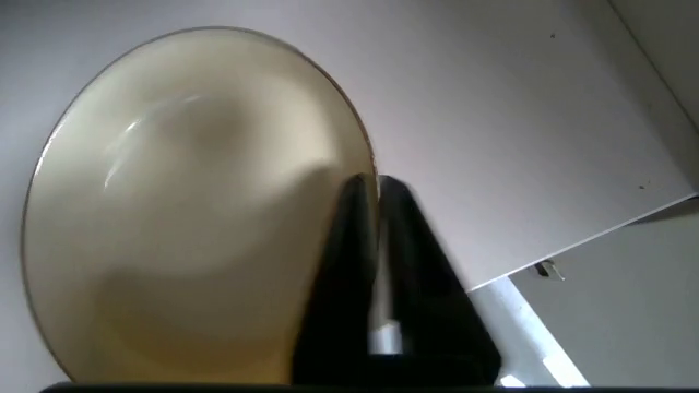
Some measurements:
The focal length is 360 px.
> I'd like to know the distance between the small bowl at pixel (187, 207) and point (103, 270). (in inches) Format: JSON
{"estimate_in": 1.8}
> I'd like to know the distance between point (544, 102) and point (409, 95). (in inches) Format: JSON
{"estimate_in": 2.4}
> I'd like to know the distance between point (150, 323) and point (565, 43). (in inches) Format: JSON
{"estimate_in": 9.0}
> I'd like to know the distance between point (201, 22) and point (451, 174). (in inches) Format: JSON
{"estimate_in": 6.3}
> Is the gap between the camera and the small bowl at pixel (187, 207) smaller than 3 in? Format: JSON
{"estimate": false}
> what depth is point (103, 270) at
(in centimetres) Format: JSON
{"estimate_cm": 16.1}
